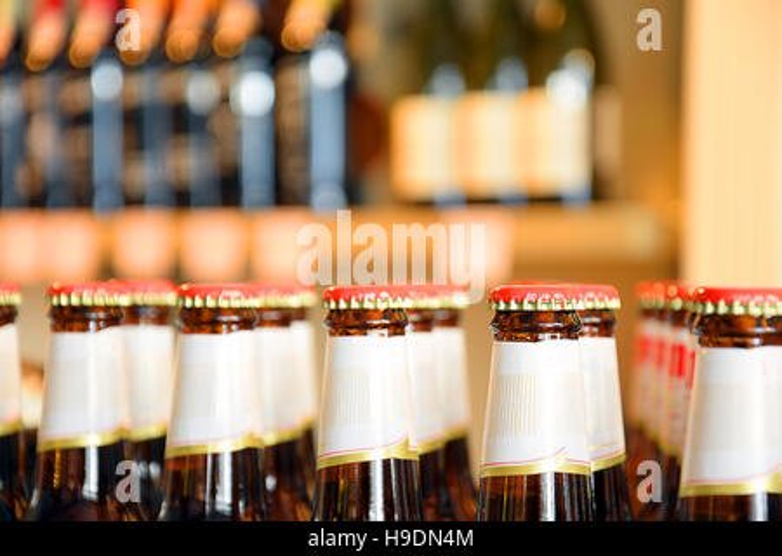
[request] Measure longest side of the red bottle cap @ (x=365, y=297). A rough figure will do.
[reply] About 0.03 m
